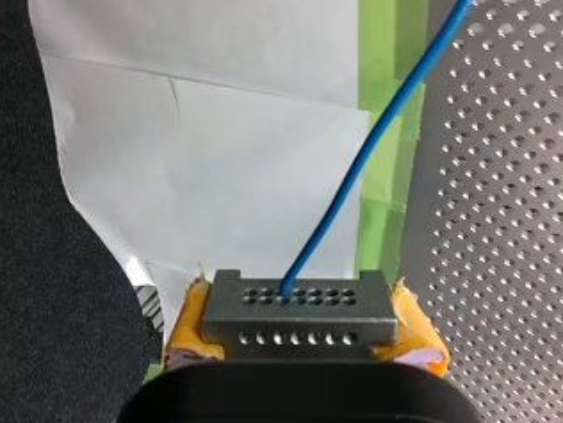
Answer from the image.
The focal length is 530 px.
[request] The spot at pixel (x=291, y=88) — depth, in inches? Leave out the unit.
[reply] 17.9
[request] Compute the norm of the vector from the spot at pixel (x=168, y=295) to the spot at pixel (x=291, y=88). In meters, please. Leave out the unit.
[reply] 0.359
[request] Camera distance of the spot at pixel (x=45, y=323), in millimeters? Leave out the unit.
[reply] 589
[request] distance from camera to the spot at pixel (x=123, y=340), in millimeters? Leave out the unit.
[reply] 692
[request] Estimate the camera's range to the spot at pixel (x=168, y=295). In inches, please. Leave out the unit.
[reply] 27.5
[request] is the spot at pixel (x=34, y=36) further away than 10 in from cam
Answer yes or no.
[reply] yes
